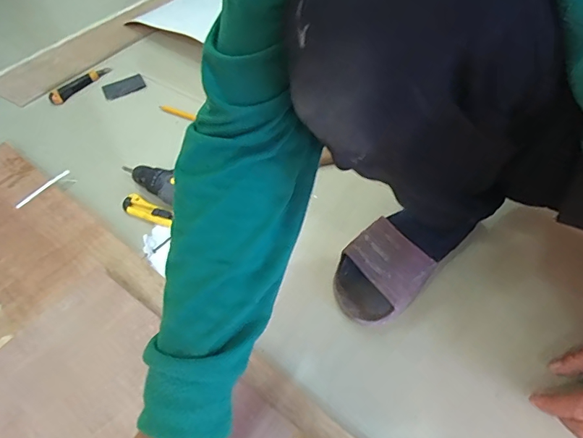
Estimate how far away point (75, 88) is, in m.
0.949
